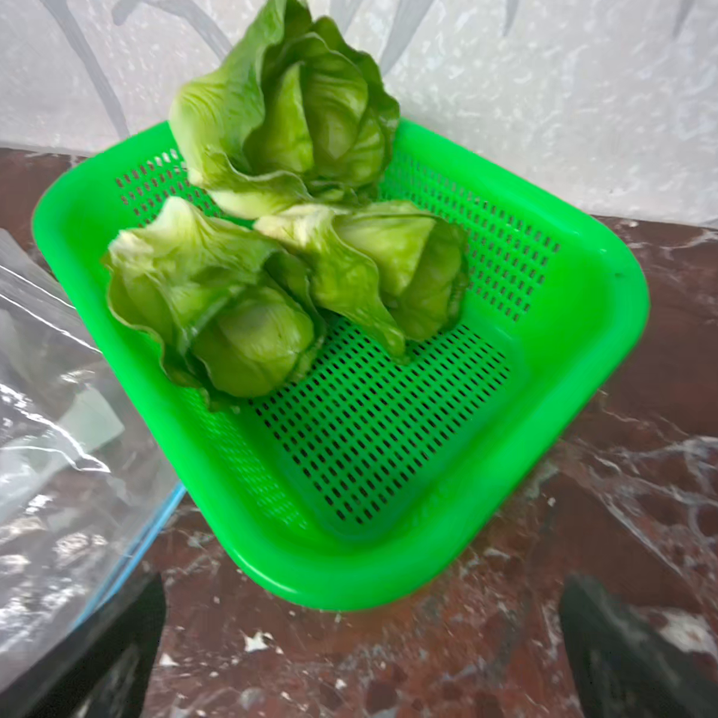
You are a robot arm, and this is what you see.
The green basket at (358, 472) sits 0.181m from the gripper's fingertips.
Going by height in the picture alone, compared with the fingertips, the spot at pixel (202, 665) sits lower.
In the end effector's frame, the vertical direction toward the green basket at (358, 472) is down.
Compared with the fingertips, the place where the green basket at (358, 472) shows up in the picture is higher.
